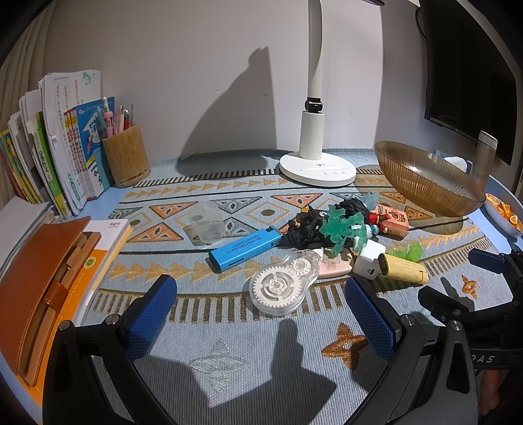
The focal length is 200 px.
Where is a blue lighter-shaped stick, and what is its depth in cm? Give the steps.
Position in the image: (244, 250)
Endpoints: (212, 263), (279, 233)
Size in pixels = √((279 - 212)² + (263 - 233)²) = 73 px
Physical size ≈ 7.8 cm
Depth = focal length × physical size / size in pixels = 200 × 7.8 / 73 = 21.4 cm
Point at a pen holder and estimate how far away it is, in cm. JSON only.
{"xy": [126, 160], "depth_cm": 34.0}
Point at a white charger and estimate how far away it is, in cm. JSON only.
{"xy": [368, 263], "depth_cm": 16.7}
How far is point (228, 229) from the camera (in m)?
0.246
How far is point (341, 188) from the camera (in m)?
0.331
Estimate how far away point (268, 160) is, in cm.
43.5
